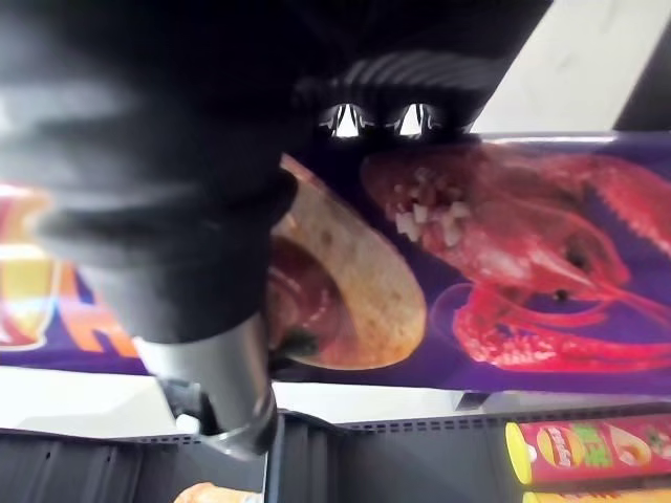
The depth of point [598, 188] is 8.0 cm.
The estimated depth of point [168, 367] from the camera is 6.7 cm.
Between point [113, 323] and point [434, 446], the greater distance from the camera belongs to point [434, 446].
From point [434, 446] to point [168, 367] it is 51.5 cm.
